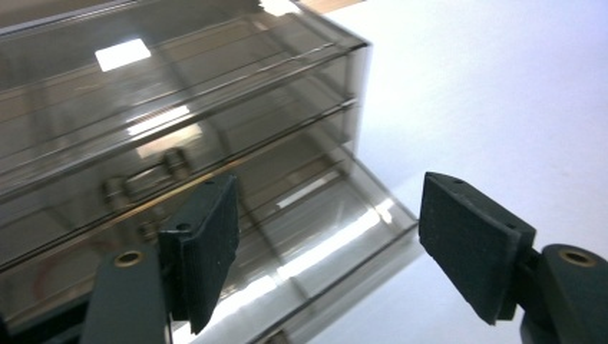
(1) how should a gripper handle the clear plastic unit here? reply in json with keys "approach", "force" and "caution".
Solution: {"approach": "line the fingers up with an exposed edge or handle and move in slowly", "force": "gentle", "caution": "the clear walls are shiny and hard to see, so avoid bumping or scratching them"}
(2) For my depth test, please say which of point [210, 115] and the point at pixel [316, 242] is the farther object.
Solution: the point at pixel [316, 242]
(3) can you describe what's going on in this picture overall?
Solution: two dark gripper fingers reach in from the bottom of the view, with a clear, see-through unit with stacked levels behind them. it sits on a plain pale surface, and bright light reflects off its shiny panels. the picture is a bit blurry, so the finer details inside are hard to make out.
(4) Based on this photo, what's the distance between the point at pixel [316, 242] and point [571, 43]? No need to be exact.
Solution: 37 centimeters
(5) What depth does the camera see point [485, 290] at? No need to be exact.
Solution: 7 centimeters
